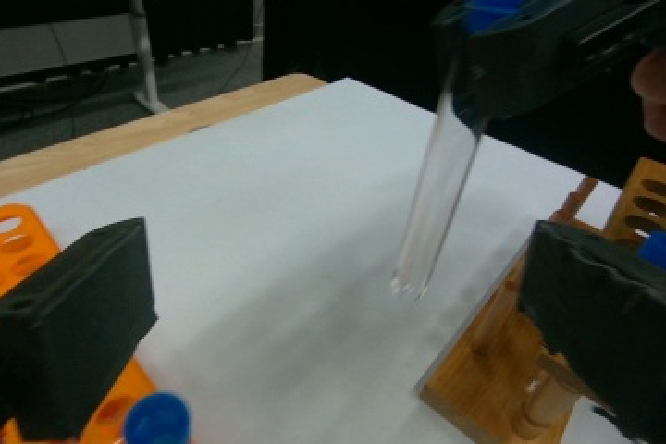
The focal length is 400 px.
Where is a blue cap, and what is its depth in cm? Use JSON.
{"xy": [158, 419], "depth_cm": 10.1}
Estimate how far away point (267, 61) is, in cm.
155.1
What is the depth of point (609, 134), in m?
0.682
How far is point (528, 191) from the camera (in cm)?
41.8
